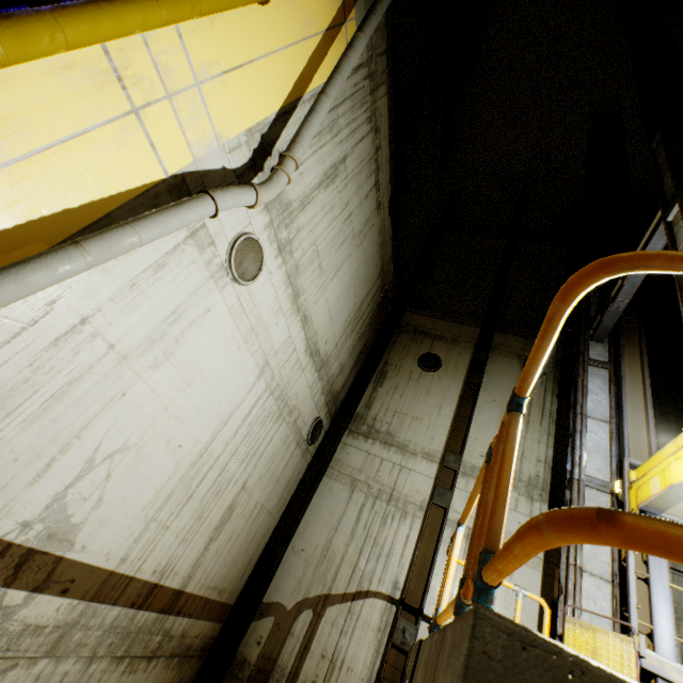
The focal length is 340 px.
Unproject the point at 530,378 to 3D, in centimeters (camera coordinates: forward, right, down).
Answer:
(188, 104, 20)

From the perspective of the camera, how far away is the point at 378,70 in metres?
7.84

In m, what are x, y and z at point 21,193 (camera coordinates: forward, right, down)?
(2.82, -2.64, -1.22)

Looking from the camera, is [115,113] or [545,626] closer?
[115,113]

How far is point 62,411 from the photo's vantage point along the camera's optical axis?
3.50m

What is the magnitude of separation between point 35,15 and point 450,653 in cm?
407

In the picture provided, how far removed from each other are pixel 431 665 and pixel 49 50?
415 centimetres

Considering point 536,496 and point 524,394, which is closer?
point 524,394

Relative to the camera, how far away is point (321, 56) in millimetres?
5875

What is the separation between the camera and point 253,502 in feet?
24.5

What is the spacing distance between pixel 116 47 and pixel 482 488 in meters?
4.96

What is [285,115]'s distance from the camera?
17.8ft

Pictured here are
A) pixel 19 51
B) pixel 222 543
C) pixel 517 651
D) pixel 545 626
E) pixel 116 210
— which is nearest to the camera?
pixel 517 651

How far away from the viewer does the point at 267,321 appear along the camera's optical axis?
6324 mm

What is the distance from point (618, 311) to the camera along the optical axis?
25.1ft

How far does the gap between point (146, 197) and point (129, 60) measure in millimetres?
1225

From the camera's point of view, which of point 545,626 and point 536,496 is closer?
point 545,626

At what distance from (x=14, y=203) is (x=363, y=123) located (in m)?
7.07

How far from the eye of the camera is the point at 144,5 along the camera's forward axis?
293 cm

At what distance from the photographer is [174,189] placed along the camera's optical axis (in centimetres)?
402

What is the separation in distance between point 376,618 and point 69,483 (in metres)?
6.93

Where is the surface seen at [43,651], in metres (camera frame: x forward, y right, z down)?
(3.95, -3.45, 3.58)

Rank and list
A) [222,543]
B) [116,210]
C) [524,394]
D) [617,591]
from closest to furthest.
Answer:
[524,394], [116,210], [617,591], [222,543]
